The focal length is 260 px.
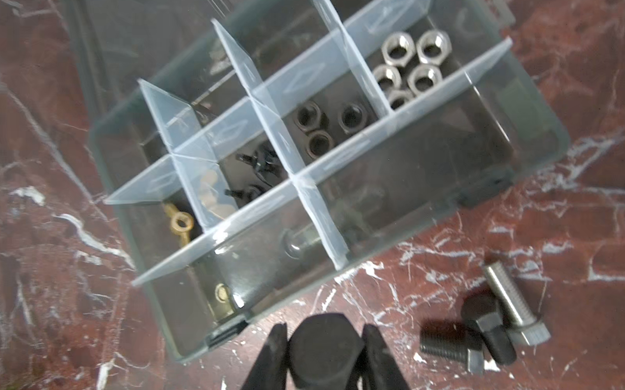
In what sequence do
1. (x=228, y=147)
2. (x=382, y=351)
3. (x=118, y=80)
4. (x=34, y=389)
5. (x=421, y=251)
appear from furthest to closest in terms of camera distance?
(x=34, y=389) > (x=118, y=80) > (x=228, y=147) > (x=421, y=251) > (x=382, y=351)

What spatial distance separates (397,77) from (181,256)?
0.675 ft

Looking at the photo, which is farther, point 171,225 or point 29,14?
point 29,14

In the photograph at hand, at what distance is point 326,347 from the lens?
3.26 inches

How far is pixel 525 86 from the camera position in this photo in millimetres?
148

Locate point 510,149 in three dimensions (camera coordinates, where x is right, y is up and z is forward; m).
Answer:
(0.145, 0.031, 0.187)

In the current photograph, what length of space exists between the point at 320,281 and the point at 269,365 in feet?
0.347

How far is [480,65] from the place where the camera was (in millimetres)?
148

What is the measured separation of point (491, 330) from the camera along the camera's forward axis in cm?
17.7

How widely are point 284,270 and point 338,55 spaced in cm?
17.0

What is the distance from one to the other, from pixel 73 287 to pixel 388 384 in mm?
371

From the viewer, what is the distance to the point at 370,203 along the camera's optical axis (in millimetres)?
215

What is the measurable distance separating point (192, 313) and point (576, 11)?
0.371m

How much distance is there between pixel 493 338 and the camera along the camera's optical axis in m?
0.178

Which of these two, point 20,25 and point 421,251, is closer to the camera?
point 421,251

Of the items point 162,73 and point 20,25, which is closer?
point 162,73

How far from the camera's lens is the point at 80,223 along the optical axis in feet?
0.980

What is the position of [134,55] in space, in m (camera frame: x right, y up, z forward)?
(-0.188, 0.139, 0.281)

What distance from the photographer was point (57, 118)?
0.310 m

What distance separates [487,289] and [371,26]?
0.651ft

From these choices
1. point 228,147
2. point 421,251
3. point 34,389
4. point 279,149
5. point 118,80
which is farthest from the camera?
point 34,389

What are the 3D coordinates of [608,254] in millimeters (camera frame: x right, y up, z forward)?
(203, -38, 174)

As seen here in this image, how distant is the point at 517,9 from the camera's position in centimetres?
18.8
